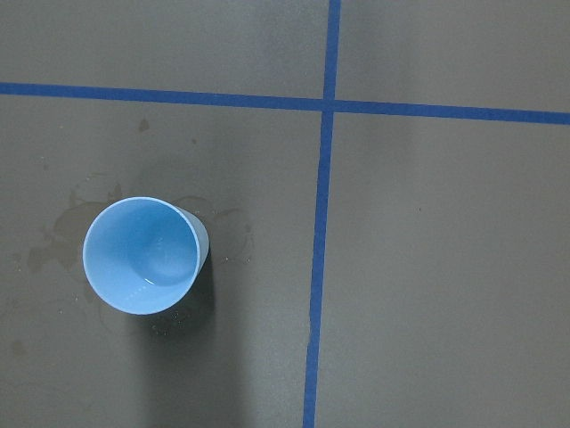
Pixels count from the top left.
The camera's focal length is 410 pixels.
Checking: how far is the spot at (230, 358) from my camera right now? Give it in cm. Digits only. 36
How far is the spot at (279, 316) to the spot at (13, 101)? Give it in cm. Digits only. 29
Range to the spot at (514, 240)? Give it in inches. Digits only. 14
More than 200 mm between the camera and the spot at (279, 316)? Yes.
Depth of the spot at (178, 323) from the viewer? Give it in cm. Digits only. 36
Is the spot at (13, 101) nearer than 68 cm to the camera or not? Yes.
